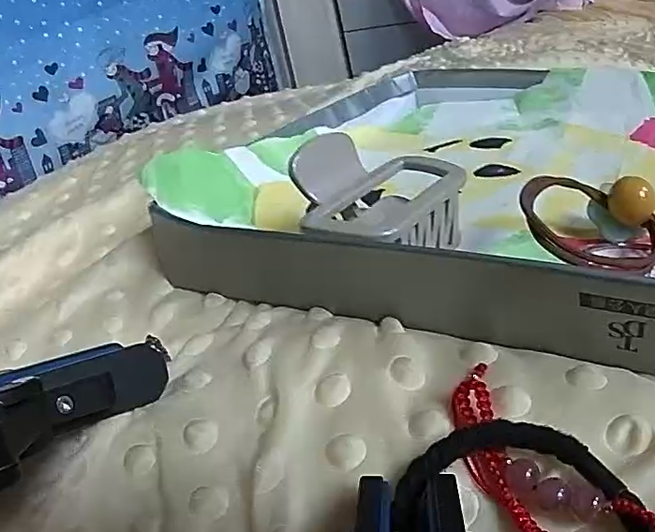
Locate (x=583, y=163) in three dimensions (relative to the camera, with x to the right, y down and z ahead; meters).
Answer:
(0.129, -0.056, 0.272)

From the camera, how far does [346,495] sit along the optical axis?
0.403 ft

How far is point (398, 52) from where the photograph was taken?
1410mm

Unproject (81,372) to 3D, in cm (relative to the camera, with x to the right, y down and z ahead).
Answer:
(-6.9, 2.7, 14.8)

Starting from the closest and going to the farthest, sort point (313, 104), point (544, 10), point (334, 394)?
point (334, 394) < point (313, 104) < point (544, 10)

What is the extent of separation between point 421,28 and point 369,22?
155 mm

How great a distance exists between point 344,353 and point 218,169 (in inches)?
5.19

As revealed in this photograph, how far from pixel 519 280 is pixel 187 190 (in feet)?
0.502

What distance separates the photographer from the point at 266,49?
1.242m

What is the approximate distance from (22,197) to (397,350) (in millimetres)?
296

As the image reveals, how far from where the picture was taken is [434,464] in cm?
11.7

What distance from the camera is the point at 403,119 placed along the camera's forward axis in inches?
14.71

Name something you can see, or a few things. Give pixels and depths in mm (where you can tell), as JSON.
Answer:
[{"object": "beige hair clip", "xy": [381, 202], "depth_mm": 190}, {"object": "amber-bead hair tie", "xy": [627, 210]}, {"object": "black hair tie", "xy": [533, 446]}]

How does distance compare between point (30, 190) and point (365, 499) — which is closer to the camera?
point (365, 499)

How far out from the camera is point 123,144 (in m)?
0.417

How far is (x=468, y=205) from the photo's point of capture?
0.242 meters

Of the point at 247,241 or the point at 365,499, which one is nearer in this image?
the point at 365,499

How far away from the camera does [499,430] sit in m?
0.120
